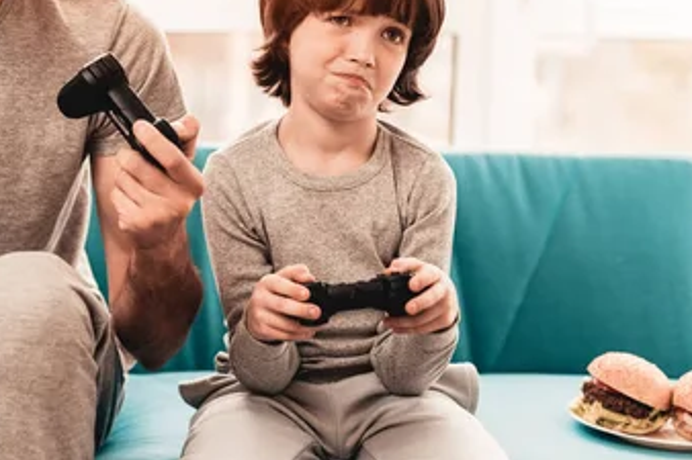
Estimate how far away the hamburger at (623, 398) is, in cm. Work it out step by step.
Opposite edges: (574, 405), (671, 405)
Real size ≈ 12.7 cm
Size in the image = 671 - 574 = 97 px
Focal length ≈ 1470 px
Depth = focal length * real size / size in the image = 1470 * 12.7 / 97 = 192.5 cm
